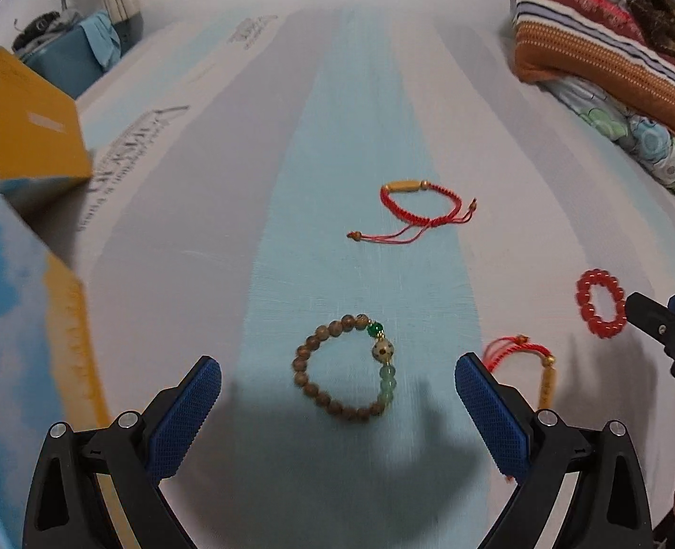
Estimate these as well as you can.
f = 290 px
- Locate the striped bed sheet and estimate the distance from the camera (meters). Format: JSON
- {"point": [353, 110], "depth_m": 0.318}
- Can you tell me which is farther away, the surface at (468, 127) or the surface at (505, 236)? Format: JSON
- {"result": "surface at (468, 127)"}
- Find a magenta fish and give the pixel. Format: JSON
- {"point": null}
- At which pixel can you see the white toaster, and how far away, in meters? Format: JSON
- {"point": null, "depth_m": null}
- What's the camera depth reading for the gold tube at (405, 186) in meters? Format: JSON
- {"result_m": 0.234}
